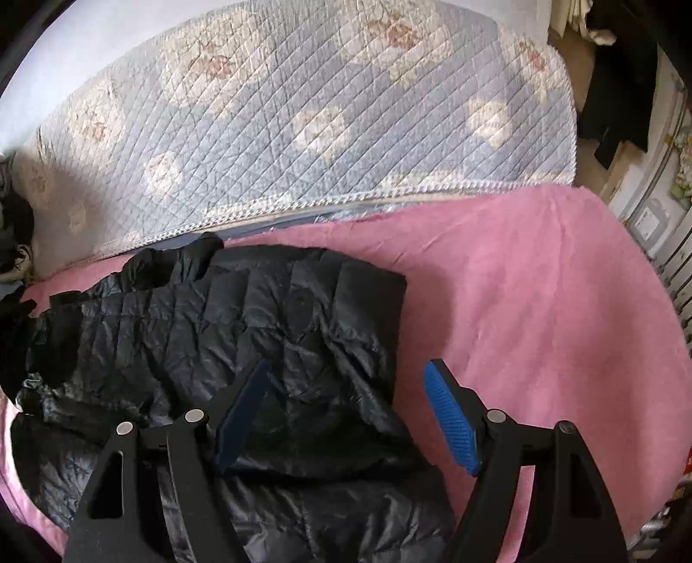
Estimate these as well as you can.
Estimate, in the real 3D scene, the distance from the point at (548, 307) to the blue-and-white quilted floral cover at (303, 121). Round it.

17 inches

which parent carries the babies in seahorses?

The male seahorse carries the young in a pouch until they're born.

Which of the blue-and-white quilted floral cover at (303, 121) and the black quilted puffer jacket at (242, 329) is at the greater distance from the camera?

the blue-and-white quilted floral cover

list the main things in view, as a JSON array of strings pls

["black puffer jacket", "pink bed cover", "quilted floral cover", "gripper fingers with blue pads", "white wall"]

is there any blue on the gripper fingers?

yes, on the pads

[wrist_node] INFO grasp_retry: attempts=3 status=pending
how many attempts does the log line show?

3 attempts

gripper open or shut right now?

The gripper is open, with a wide gap between its two fingers.

